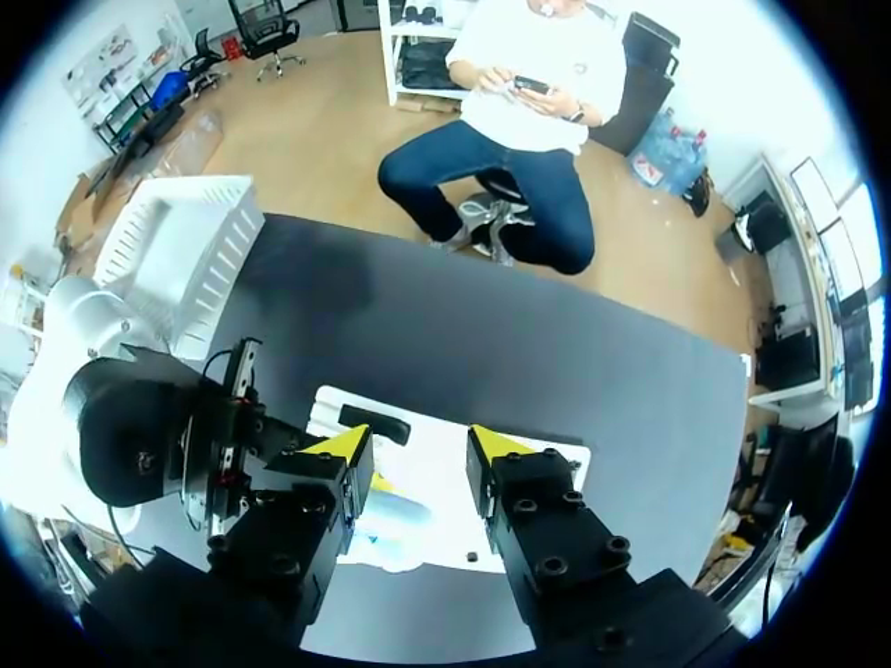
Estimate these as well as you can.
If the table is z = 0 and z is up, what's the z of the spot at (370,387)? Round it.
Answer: 0 centimeters
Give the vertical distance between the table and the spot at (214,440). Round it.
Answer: 18 centimeters
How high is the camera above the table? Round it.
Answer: 30 centimeters
